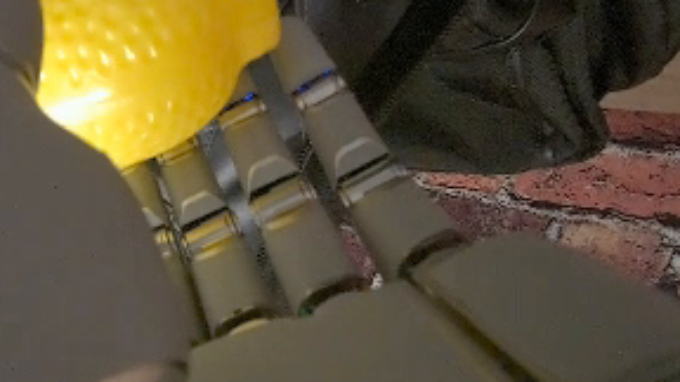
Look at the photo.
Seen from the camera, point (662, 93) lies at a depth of 607 millimetres.
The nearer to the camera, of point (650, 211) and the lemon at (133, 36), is the lemon at (133, 36).
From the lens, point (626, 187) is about 633 millimetres away.
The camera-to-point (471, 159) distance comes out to 389 millimetres.
